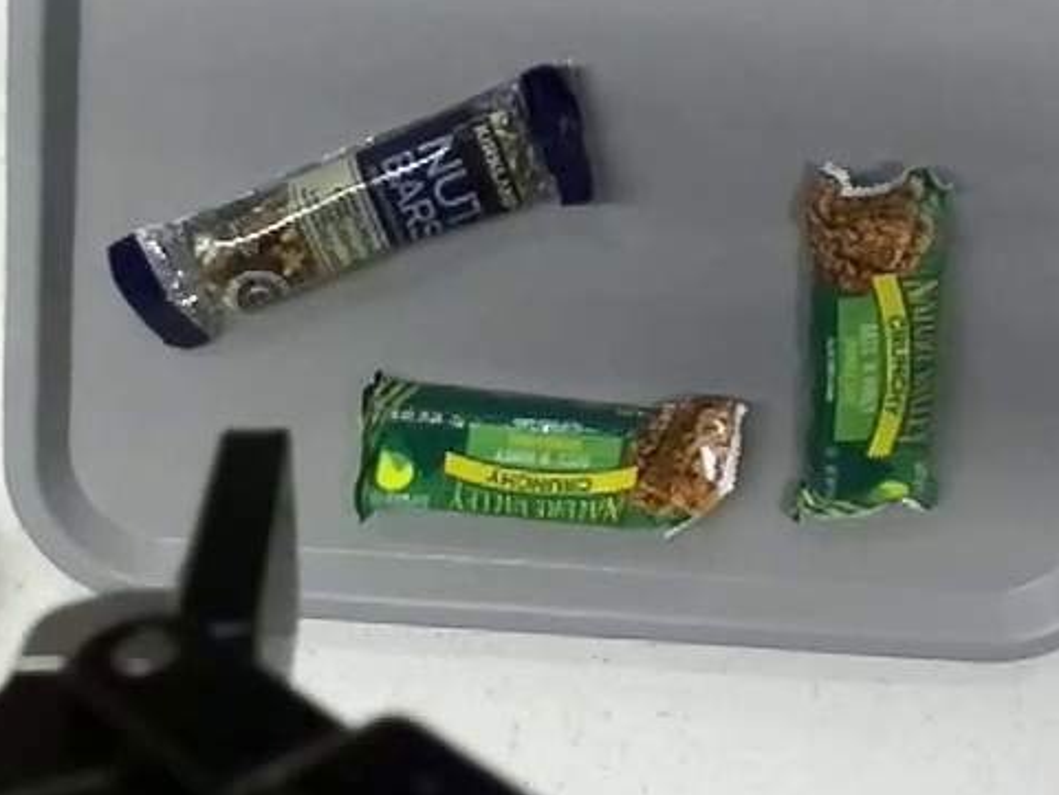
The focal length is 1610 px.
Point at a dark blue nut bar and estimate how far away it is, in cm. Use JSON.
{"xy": [366, 201], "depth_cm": 51.6}
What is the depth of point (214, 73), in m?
0.518
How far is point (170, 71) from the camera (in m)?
0.517
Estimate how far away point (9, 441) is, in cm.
54.9
